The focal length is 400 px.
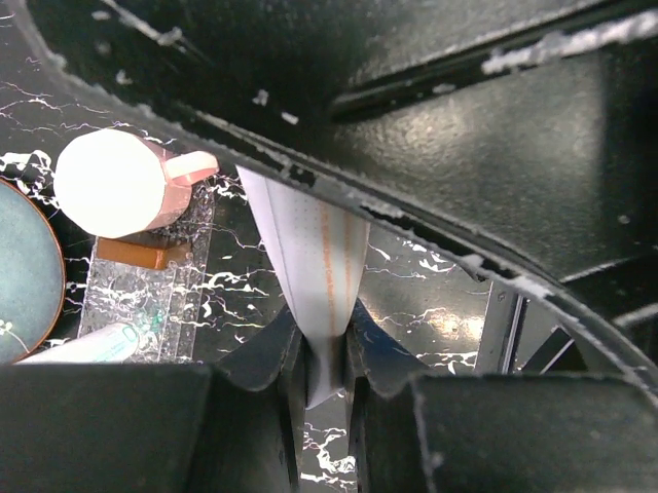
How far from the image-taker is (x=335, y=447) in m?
0.458

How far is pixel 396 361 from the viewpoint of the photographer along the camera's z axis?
8.2 centimetres

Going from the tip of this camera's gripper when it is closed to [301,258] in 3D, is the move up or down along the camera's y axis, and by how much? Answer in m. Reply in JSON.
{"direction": "up", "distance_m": 0.018}

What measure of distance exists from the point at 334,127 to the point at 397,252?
0.391m

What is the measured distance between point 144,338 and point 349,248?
34.5cm

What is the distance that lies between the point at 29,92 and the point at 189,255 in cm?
23.2

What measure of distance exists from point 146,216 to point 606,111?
1.028 feet

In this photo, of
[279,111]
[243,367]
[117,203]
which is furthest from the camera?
[117,203]

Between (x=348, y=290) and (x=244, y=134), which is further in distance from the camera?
(x=348, y=290)

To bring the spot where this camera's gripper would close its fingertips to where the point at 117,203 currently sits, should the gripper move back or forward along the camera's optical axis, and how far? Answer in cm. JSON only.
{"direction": "forward", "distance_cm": 15.7}

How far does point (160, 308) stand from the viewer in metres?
0.372

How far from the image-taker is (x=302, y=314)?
97 millimetres

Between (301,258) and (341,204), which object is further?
(301,258)

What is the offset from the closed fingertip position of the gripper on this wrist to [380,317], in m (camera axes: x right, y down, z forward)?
(0.058, 0.055, 0.294)

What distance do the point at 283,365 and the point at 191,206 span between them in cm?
37.4

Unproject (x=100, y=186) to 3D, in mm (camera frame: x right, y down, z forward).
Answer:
(-176, -49, 304)

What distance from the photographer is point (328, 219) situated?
7.6cm

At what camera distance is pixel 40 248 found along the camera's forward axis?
411mm

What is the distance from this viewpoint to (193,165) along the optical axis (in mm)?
320

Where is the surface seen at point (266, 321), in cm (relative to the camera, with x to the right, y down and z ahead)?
(-7.0, 7.9, 44.0)

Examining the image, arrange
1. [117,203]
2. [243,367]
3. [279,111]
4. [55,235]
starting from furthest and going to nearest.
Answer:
[55,235]
[117,203]
[243,367]
[279,111]

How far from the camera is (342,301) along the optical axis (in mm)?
95

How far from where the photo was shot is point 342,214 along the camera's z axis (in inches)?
3.00

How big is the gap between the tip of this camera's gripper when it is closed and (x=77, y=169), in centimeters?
25.7

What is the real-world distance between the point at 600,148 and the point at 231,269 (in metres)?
0.407

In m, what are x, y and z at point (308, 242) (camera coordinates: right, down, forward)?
(-0.004, -0.001, 0.080)
